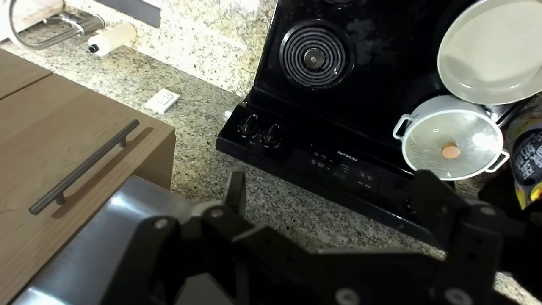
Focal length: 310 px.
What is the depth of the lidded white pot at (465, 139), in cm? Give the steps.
Physical size ≈ 25.1 cm
Edge pixels: (430, 99), (469, 177)
Size in the image = √((469 − 430)² + (177 − 99)²) = 87 px
Distance = focal length × physical size / size in the image = 310 × 25.1 / 87 = 89.4 cm
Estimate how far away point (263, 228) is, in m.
0.098
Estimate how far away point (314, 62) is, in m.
0.972
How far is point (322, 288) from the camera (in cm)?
7.1
